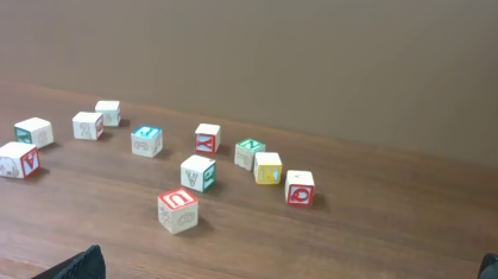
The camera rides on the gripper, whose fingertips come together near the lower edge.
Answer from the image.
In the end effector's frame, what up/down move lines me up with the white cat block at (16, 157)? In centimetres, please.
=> down 13.1 cm
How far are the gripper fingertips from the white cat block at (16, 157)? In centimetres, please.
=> 44.8 cm
